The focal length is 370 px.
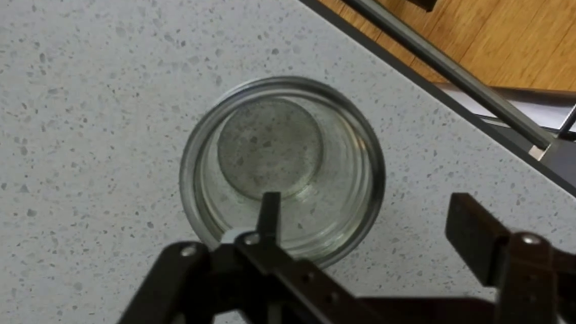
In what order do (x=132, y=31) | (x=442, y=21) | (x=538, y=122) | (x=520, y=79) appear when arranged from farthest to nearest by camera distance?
(x=520, y=79), (x=442, y=21), (x=538, y=122), (x=132, y=31)

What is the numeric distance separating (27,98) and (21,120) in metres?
0.01

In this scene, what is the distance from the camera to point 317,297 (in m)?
0.09

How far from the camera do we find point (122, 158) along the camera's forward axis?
8.24 inches

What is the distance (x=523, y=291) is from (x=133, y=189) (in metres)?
0.19

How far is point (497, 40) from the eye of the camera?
1165mm

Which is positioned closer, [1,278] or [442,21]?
[1,278]

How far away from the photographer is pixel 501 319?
0.07 meters

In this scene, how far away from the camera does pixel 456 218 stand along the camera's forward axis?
15.3 cm

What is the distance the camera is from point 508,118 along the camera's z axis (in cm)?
33.2

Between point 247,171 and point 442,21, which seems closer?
point 247,171

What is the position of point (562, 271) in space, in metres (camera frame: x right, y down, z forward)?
(0.081, 0.033, 0.108)

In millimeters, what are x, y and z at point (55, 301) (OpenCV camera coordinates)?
(-139, 83, 223)

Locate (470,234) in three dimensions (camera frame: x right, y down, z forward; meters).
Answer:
(0.069, 0.028, 0.140)

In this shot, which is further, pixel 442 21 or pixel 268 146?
pixel 442 21

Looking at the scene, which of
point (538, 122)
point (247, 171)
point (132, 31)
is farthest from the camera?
point (538, 122)

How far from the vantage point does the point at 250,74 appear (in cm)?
21.0

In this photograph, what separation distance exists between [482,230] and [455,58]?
1177 millimetres

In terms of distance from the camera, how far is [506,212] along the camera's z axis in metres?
0.26

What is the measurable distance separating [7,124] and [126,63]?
2.71 inches

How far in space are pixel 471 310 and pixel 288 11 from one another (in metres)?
0.17

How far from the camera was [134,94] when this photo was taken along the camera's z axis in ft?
0.67

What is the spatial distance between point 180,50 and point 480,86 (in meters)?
0.25
